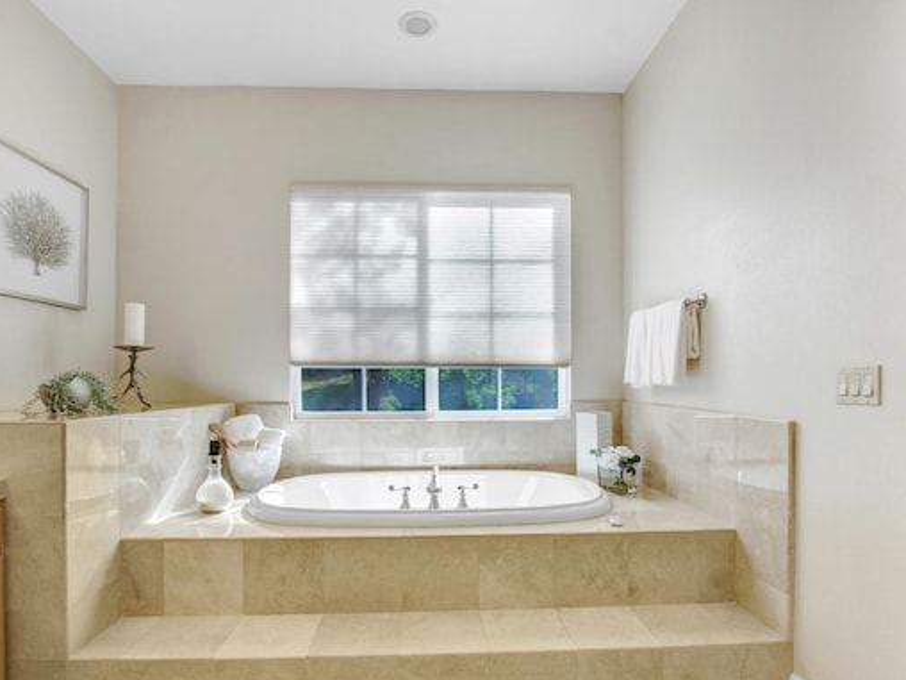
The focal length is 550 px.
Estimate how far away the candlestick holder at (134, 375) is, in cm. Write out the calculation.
Opposite edges: (141, 345), (141, 409)
Physical size ≈ 30.6 cm
Size in pixels = 409 - 345 = 64 px
Distance from the camera = focal length · physical size / size in pixels = 550 · 30.6 / 64 = 263.0 cm
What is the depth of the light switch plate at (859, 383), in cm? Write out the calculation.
Opposite edges: (836, 385), (881, 385)
Physical size ≈ 12.5 cm
Size in pixels = 881 - 836 = 45 px
Distance from the camera = focal length · physical size / size in pixels = 550 · 12.5 / 45 = 152.8 cm
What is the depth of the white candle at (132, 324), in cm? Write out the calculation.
Opposite edges: (135, 302), (133, 346)
Physical size ≈ 21.1 cm
Size in pixels = √((135 - 133)² + (346 - 302)²) = 44 px
Distance from the camera = focal length · physical size / size in pixels = 550 · 21.1 / 44 = 263.8 cm
